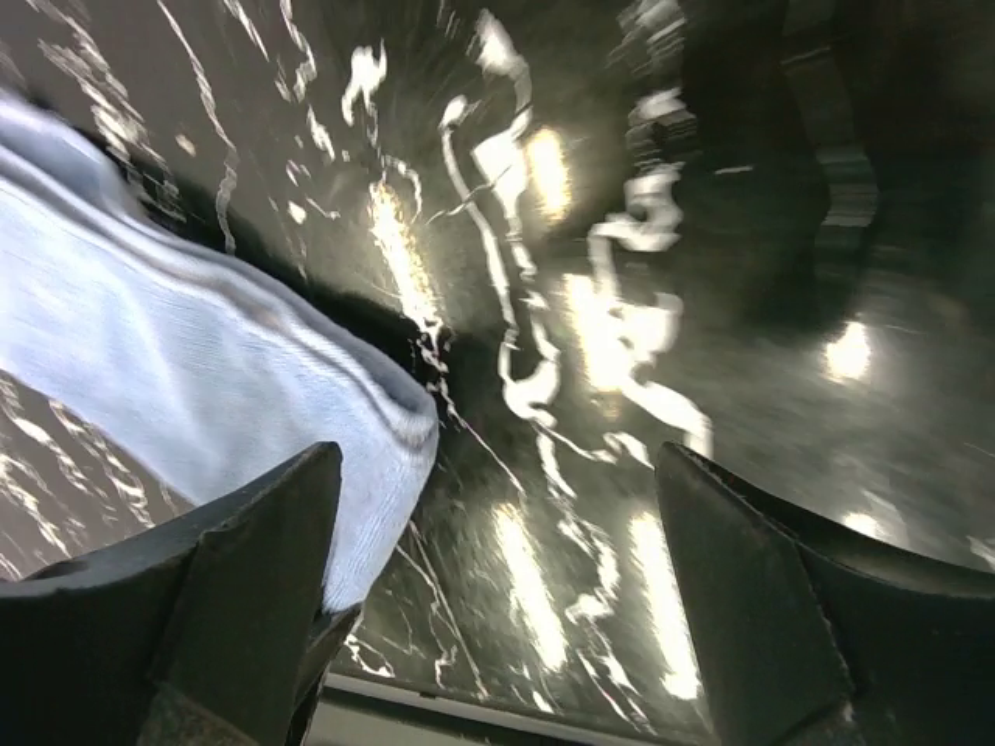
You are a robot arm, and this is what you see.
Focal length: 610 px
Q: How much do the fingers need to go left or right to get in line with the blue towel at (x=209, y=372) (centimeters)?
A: 11.4 left
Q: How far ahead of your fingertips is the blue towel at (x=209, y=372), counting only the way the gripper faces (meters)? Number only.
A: 0.075
